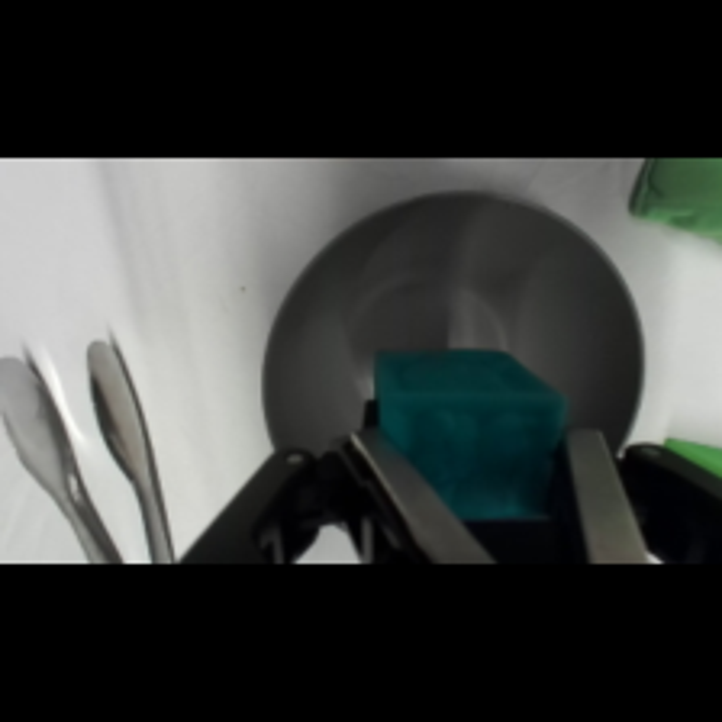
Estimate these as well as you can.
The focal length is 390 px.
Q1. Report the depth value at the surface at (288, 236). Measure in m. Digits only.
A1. 0.221

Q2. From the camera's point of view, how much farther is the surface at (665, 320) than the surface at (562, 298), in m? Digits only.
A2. 0.038

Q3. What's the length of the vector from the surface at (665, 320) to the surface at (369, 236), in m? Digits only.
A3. 0.193

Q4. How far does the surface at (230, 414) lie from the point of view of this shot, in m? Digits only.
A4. 0.245

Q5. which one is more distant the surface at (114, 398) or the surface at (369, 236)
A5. surface at (114, 398)

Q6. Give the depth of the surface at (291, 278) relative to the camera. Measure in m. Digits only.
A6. 0.227

